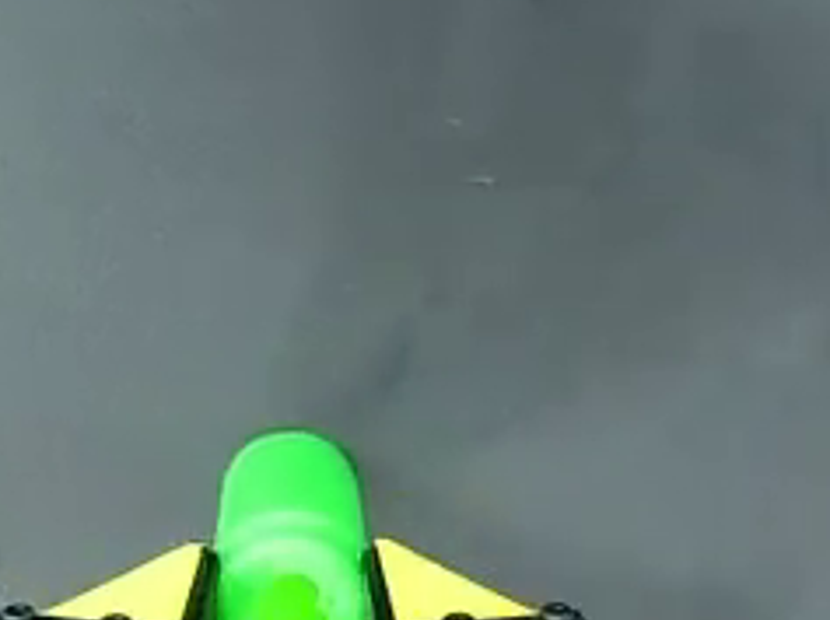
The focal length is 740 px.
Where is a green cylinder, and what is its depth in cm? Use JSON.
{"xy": [292, 502], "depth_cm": 11.2}
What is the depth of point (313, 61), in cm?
15.3
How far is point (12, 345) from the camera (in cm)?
15.9
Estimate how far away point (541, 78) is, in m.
0.152
